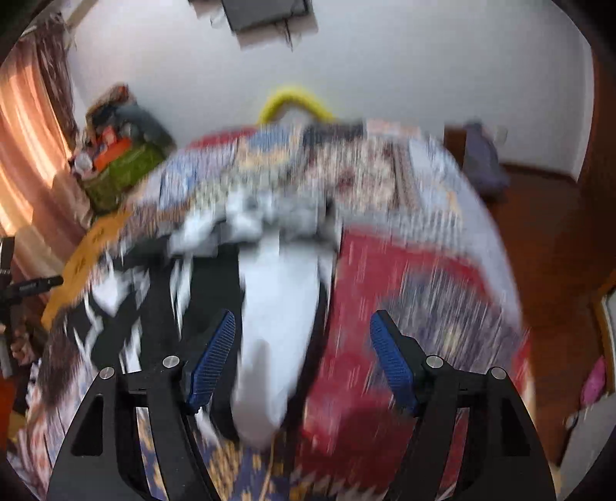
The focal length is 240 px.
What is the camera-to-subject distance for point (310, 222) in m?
0.24

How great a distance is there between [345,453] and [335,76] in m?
1.35

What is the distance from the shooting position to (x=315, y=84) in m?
1.00

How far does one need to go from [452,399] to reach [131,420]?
0.344 feet

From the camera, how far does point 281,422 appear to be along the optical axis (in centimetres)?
13.4

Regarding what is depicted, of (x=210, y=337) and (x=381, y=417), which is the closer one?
(x=210, y=337)

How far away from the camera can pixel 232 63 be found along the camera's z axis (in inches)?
37.12

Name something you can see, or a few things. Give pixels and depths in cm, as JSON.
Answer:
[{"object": "patchwork bed", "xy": [404, 292], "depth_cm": 16.3}]

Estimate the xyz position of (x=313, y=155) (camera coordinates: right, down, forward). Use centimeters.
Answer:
(2.5, -21.1, 46.6)

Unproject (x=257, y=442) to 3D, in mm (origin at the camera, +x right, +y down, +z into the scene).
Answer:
(-30, 129, 126)

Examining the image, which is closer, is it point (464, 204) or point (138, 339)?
point (138, 339)

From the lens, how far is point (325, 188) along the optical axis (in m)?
0.39

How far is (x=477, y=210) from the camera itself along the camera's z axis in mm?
316

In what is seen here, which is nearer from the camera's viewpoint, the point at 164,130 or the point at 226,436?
the point at 226,436

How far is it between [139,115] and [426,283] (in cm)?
170.0

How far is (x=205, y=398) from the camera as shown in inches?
2.65

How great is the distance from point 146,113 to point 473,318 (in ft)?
5.69

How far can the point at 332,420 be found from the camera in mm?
128
